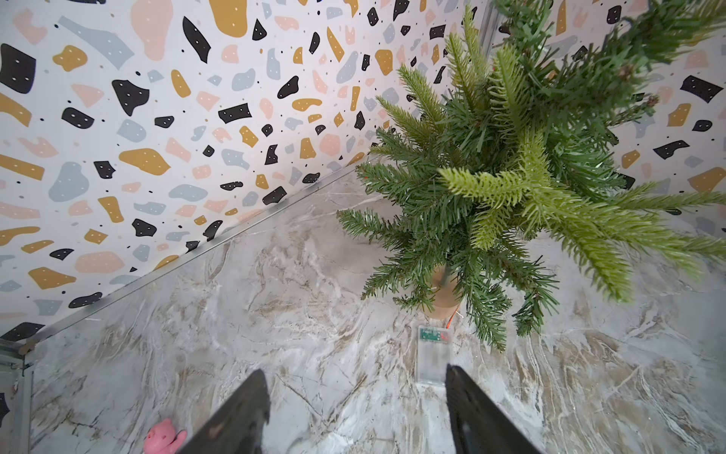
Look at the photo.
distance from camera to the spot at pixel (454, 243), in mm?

Its depth is about 223 mm.

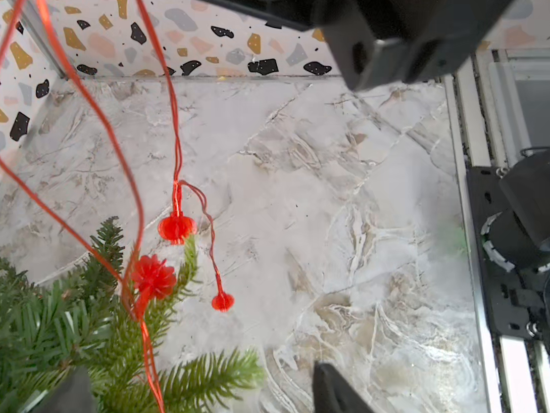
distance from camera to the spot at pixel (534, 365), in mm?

Its depth is about 425 mm.

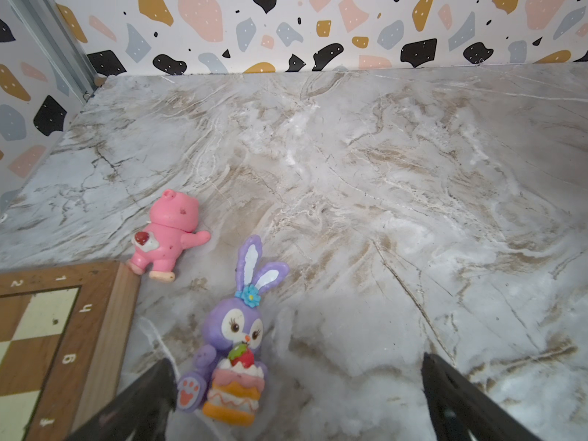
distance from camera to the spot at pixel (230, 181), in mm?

Its depth is about 251 mm.

